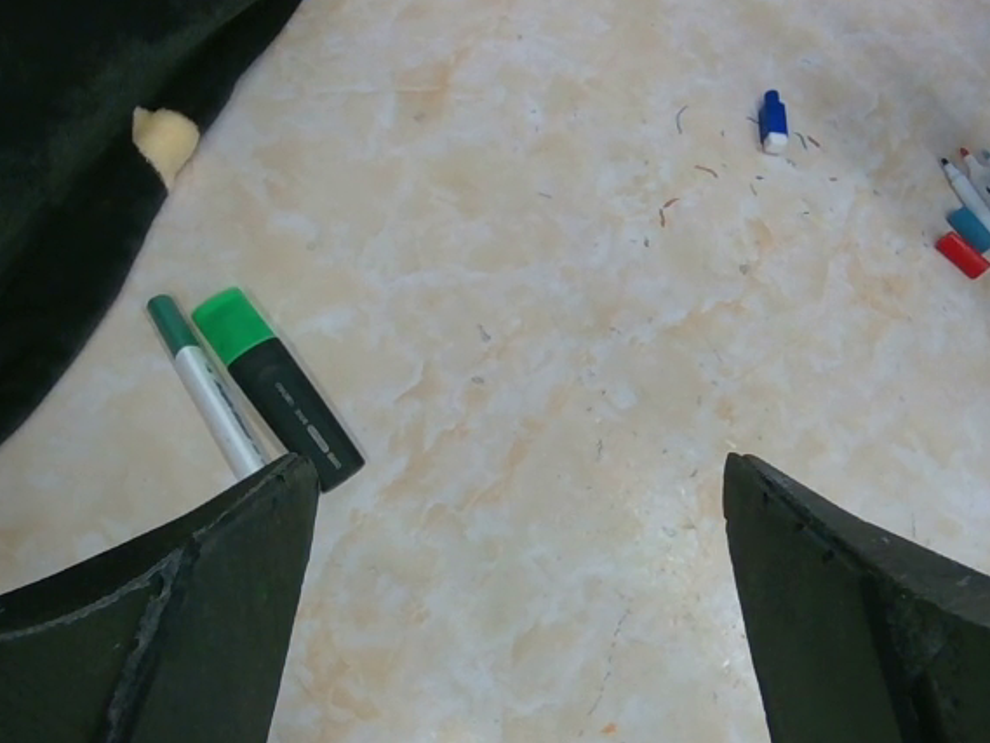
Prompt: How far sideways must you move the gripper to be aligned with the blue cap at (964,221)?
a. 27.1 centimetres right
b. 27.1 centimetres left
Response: a

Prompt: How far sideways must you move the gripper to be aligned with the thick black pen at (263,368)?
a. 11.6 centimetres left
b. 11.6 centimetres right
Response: a

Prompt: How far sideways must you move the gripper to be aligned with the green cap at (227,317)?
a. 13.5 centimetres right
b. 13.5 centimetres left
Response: b

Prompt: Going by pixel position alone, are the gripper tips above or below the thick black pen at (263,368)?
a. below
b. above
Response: a

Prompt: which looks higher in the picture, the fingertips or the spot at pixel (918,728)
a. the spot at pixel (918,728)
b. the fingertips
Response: b

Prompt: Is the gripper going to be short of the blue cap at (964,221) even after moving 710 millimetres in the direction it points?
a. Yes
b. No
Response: b

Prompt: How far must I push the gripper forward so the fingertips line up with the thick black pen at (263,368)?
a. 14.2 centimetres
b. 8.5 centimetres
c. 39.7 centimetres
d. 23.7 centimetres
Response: a

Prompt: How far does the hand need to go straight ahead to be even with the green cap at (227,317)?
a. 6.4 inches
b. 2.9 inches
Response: a

